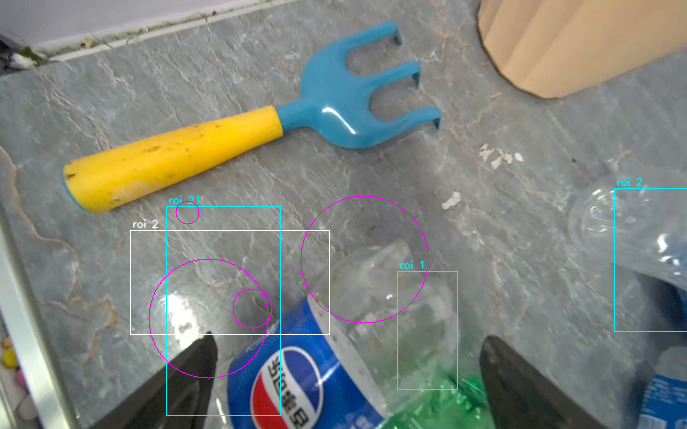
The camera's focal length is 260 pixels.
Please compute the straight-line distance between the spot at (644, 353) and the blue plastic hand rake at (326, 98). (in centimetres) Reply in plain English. Straight line: 28.2 centimetres.
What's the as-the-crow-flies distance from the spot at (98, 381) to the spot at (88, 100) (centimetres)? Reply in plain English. About 13.6 centimetres apart.
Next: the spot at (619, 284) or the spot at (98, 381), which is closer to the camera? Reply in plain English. The spot at (98, 381) is closest.
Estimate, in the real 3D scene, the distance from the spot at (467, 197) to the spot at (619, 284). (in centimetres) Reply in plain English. The distance is about 13.6 centimetres.
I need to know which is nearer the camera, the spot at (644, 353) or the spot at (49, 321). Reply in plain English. It looks like the spot at (49, 321) is nearer.
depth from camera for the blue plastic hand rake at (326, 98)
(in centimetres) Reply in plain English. Depth: 15.4 centimetres.
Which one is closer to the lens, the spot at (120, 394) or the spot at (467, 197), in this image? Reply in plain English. Going with the spot at (120, 394).
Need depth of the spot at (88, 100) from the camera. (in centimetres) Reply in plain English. Estimated at 14.3 centimetres.
